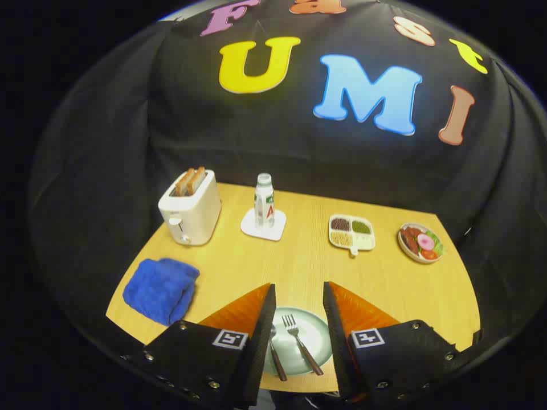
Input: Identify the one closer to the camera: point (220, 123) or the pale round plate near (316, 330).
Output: Going with the pale round plate near (316, 330).
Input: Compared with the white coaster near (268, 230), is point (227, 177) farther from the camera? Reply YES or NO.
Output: YES
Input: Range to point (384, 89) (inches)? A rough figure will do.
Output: 13 inches.
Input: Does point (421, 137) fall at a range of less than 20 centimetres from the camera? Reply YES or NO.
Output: NO
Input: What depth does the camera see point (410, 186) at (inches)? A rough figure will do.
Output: It's 21 inches away.
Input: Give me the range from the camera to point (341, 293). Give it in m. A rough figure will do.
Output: The depth is 0.11 metres.
